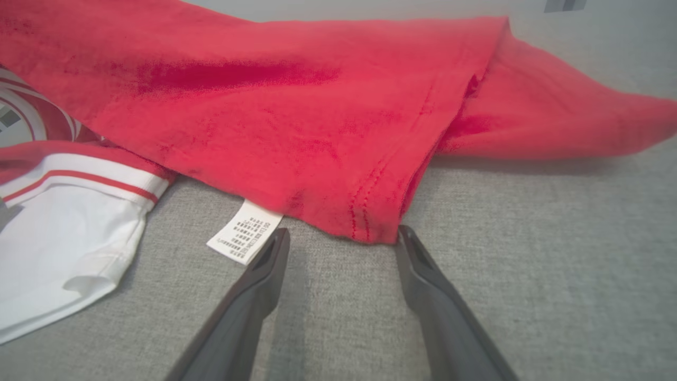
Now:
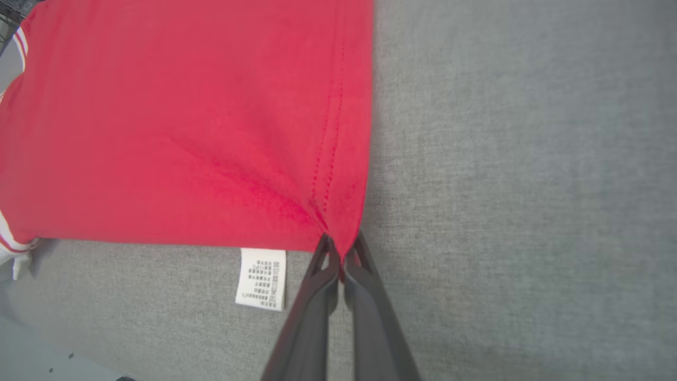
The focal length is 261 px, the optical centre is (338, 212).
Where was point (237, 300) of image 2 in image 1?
moved
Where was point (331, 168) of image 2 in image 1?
moved
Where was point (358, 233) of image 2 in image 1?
moved
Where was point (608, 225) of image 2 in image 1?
out of view
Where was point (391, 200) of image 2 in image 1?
moved
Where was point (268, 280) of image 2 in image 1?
moved
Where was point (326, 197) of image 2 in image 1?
moved
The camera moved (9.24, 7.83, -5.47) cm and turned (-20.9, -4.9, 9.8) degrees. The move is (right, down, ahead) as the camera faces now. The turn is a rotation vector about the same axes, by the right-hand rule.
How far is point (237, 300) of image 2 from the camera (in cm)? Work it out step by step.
In image 1: it moved, so can't triangulate
Depth by eye: about 12.4 cm
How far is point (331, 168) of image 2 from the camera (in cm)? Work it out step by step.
In image 1: it moved, so can't triangulate
Depth by eye: about 10.5 cm
